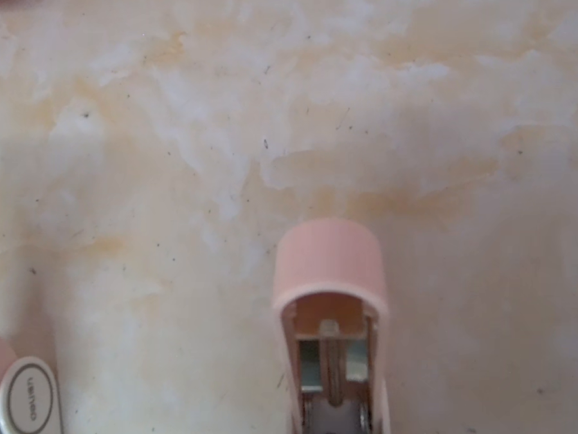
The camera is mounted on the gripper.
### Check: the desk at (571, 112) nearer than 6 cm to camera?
nope

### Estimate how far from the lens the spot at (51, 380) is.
roughly 14.5 cm

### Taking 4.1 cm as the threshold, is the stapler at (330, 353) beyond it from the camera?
yep

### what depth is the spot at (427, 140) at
roughly 14.7 cm

